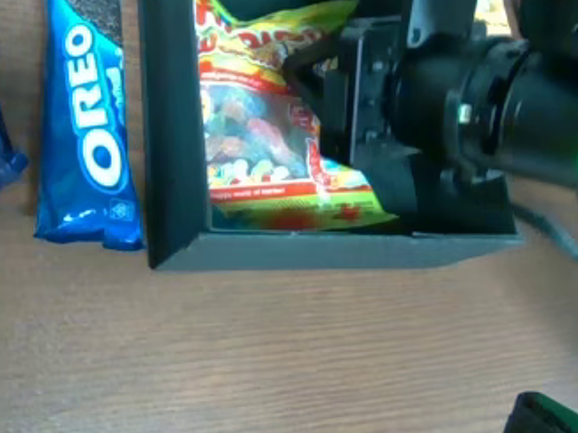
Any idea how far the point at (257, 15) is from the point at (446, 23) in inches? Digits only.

5.9

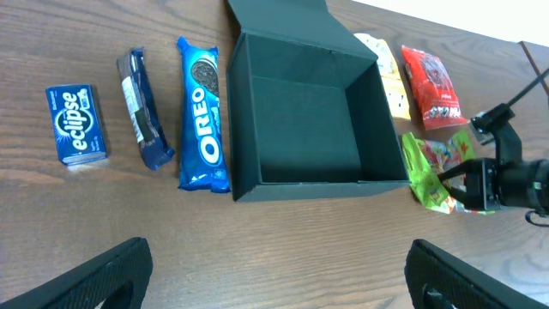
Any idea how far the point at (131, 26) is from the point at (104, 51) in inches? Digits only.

2.1

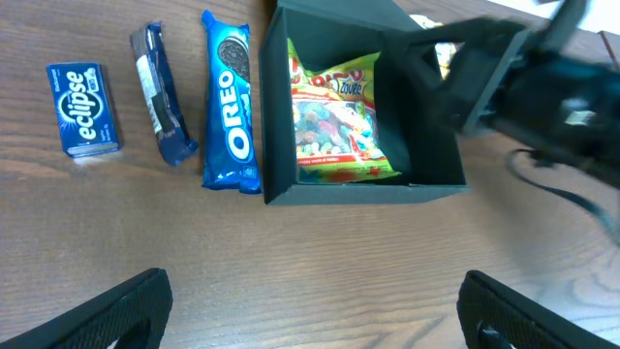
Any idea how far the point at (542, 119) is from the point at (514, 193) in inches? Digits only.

14.5

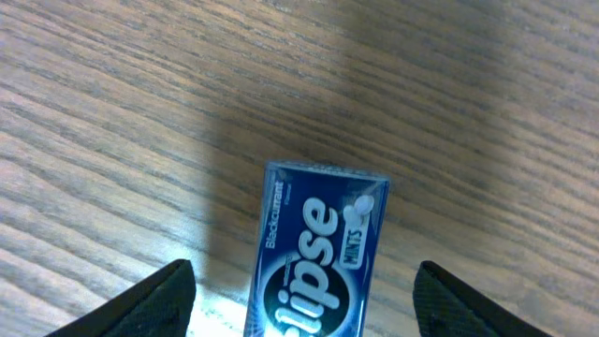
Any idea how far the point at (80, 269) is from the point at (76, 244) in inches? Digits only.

0.4

